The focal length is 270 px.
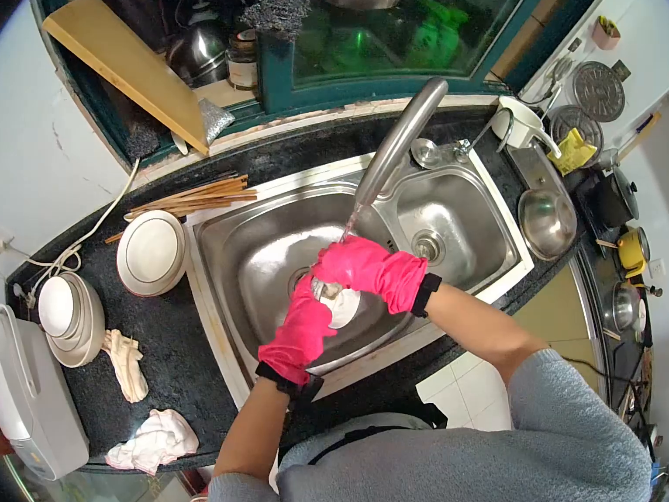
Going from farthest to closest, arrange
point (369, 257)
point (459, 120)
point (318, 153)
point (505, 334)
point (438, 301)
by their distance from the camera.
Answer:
point (459, 120) > point (318, 153) > point (369, 257) > point (438, 301) > point (505, 334)

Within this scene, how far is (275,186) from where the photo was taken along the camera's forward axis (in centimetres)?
52.3

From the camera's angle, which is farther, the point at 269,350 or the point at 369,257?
the point at 369,257

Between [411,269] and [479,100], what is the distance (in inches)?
25.29

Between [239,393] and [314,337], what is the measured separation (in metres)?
0.191

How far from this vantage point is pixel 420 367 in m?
0.469

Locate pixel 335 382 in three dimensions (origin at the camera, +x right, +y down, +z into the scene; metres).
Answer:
(-0.001, 0.232, 0.434)

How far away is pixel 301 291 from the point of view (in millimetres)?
445

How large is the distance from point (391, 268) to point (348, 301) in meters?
0.168

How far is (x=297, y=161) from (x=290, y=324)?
351mm

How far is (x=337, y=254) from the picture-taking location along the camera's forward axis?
404 millimetres

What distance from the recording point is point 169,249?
0.390 metres

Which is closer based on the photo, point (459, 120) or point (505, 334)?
point (505, 334)

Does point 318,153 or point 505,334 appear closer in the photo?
point 505,334

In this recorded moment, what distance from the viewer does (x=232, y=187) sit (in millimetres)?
507

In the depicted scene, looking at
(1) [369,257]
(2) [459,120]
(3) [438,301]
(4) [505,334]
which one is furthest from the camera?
(2) [459,120]

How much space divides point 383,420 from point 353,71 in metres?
0.710

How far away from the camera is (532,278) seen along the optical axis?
0.562 m

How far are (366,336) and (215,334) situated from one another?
1.181ft

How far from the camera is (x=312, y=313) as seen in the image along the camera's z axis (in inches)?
15.56

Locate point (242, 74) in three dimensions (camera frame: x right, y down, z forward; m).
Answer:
(-0.197, -0.366, 0.447)

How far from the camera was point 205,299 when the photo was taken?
0.441 m

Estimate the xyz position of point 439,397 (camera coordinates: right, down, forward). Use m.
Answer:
(0.579, 0.825, 1.259)
